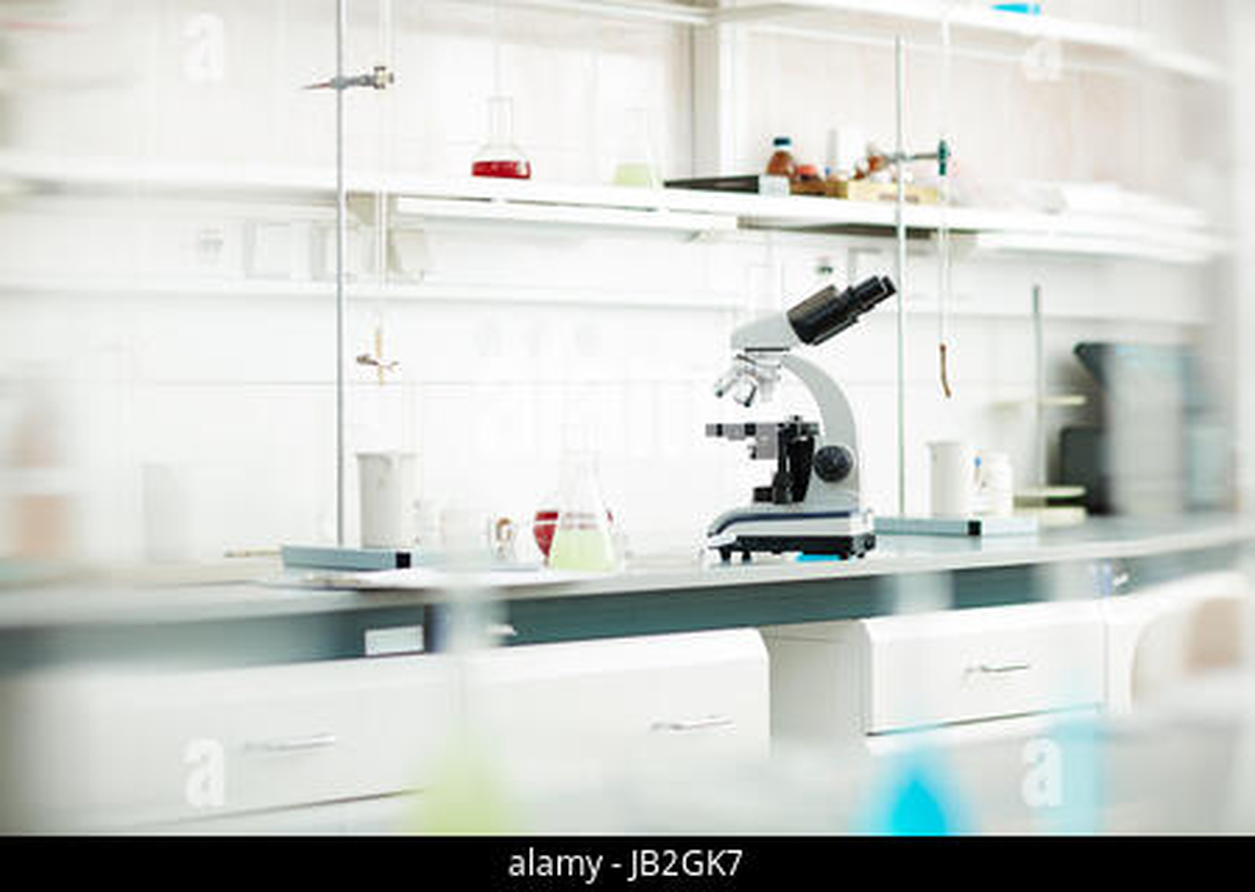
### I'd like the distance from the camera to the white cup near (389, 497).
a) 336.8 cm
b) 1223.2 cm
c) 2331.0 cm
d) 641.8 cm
a)

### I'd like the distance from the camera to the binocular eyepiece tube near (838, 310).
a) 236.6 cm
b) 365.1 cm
b)

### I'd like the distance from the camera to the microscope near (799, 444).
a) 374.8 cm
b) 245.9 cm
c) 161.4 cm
a)

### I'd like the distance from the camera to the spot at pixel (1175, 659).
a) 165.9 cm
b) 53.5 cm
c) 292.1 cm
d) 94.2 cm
a)

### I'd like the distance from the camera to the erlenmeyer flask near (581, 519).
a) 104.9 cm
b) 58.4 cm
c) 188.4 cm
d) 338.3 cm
d)

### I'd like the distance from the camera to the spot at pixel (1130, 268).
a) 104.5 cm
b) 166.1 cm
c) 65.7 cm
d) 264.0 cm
b)

